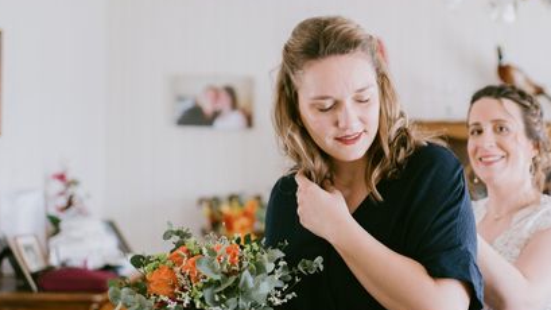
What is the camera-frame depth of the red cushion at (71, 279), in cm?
356.4
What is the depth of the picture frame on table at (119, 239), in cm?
499.2
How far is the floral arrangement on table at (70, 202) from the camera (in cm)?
462.5
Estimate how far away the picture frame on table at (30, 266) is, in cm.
376.0
